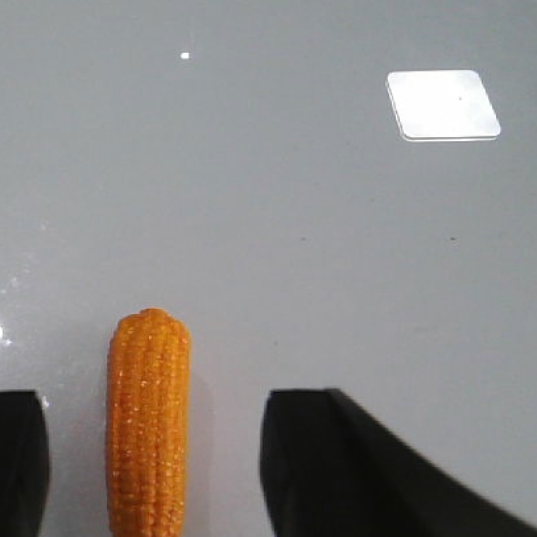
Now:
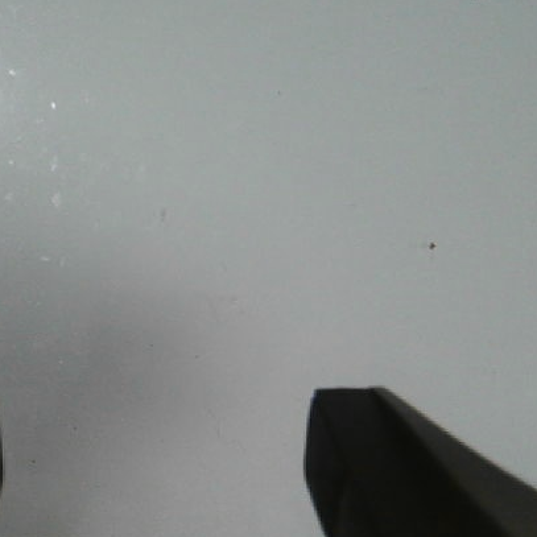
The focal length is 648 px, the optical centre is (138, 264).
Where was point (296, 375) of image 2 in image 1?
out of view
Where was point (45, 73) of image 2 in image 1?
[44, 333]
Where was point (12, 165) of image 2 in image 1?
hidden
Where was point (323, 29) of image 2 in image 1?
[307, 271]
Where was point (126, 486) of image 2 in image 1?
out of view
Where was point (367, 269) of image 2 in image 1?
hidden
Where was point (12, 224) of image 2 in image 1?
hidden
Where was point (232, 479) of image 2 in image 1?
out of view
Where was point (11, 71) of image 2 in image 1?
[11, 335]
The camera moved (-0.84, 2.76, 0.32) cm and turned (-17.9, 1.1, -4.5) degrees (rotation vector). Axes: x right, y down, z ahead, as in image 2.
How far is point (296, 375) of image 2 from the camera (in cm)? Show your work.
Same point in image 1: out of view, so can't triangulate
Estimated depth ≈ 34.4 cm
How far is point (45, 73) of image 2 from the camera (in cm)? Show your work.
Same point in image 1: (44, 333)
Lens distortion: small
With the camera's turn undone = (44, 333) rotated by (17.9, -1.1, 4.5) degrees = (32, 120)
Disparity in y = 120 - 73 = 47 px
Pixels from centre = 120 - 264 = -144 px
Depth = (focal length × move down - pixels from centre × move ahead) / disparity = (648 × 2.76 - (-144) × 0.32) / 47 = (1788.48 - (-46.08)) / 47 = 1834.56 / 47 = 39.0 cm
